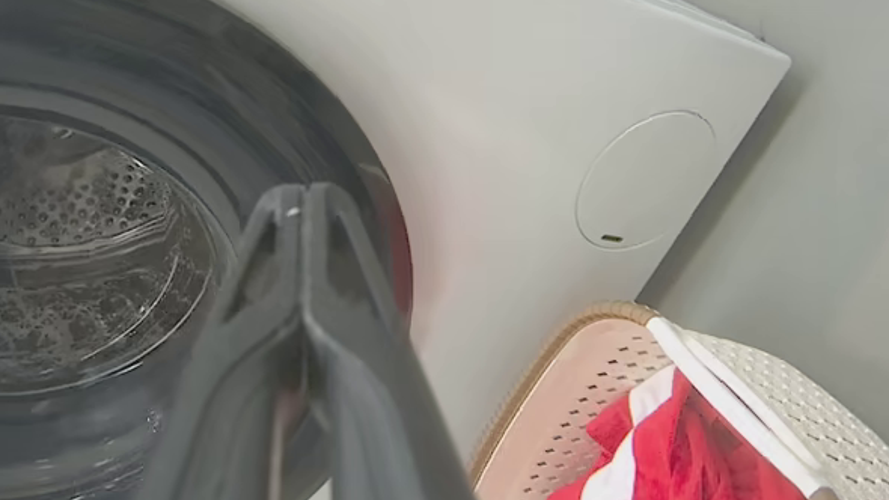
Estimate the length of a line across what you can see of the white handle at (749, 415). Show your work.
Real size ≈ 11.4 cm
Endpoints: (652, 318), (821, 487)
Size in pixels = √((821 - 652)² + (487 - 318)²) = 239 px
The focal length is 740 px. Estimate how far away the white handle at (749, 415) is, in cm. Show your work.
Depth = focal length · real size / size in pixels = 740 · 11.4 / 239 = 35.3 cm
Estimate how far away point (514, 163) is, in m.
0.456
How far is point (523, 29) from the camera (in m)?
0.417
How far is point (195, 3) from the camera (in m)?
0.347
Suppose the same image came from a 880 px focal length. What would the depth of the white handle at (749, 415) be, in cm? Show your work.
Depth = focal length · real size / size in pixels = 880 · 11.4 / 239 = 42.0 cm
